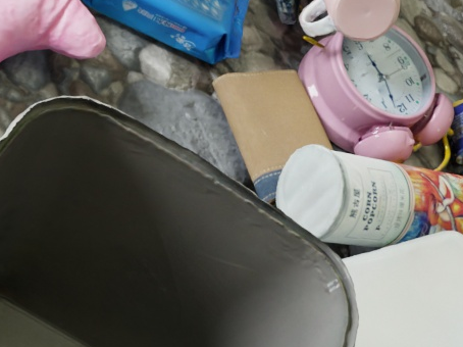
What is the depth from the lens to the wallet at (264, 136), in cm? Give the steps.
Opposite edges: (219, 76), (273, 204)
True span across the view ~ 11.2 cm
Span in the image = sqrt((273 - 219)**2 + (204 - 76)**2) = 139 px
Focal length ~ 940 px
Depth = focal length * true span / span in the image = 940 * 11.2 / 139 = 75.7 cm
